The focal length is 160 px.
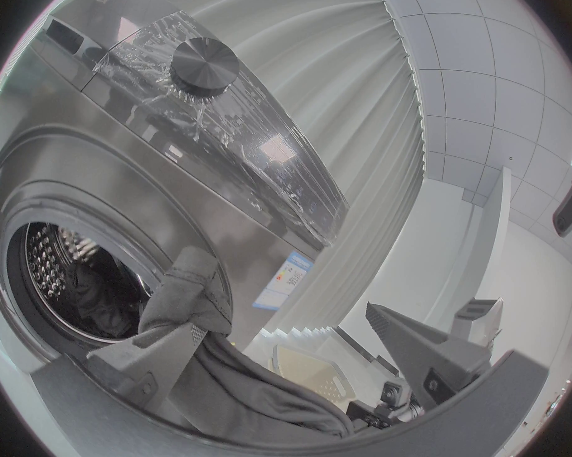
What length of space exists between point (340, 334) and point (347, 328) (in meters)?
0.13

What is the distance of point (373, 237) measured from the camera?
150.3 centimetres

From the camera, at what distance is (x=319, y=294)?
1.26 meters

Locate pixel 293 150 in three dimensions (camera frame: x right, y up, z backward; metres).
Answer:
(0.009, 0.092, -0.180)

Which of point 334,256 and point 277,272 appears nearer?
point 277,272

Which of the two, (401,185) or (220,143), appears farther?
(401,185)

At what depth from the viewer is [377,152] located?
1.00m

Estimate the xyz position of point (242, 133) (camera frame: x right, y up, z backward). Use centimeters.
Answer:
(-4.1, 8.9, -13.6)

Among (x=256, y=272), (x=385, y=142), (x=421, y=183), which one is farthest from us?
(x=421, y=183)

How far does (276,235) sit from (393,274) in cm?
249.3

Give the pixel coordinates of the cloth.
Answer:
(237, 387)

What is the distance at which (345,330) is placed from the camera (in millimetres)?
2077

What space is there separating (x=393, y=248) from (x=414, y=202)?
2.909 feet

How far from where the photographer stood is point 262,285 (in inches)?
9.09

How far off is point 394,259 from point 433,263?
0.60 meters

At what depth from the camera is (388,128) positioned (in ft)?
3.25

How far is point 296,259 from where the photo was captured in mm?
250

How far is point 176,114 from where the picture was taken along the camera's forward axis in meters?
0.10

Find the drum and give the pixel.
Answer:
(93, 294)
